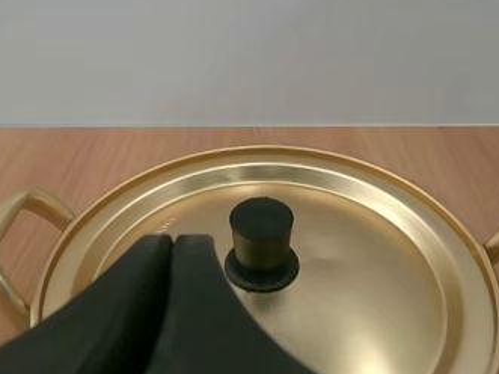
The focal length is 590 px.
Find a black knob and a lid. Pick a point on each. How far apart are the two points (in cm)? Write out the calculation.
Black knob: pixel (261, 263), depth ≈ 20.2 cm
Lid: pixel (391, 311), depth ≈ 19.6 cm
Gap in the image plane ≈ 4.6 cm
Depth gap = 20.2 − 19.6 = 0.6 cm
Straight-line distance = √(gap in the image plane² + depth gap²) = √(4.6² + 0.6²) = 4.6 cm
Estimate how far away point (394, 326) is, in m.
0.19
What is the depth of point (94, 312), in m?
0.08
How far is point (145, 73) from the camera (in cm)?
42.3
